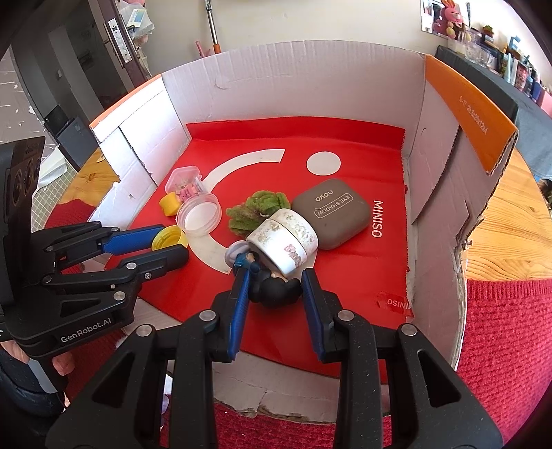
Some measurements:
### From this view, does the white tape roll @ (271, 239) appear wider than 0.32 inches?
Yes.

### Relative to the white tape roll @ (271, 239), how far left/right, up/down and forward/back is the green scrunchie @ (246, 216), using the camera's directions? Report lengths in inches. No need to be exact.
left 1, up 1 and forward 1

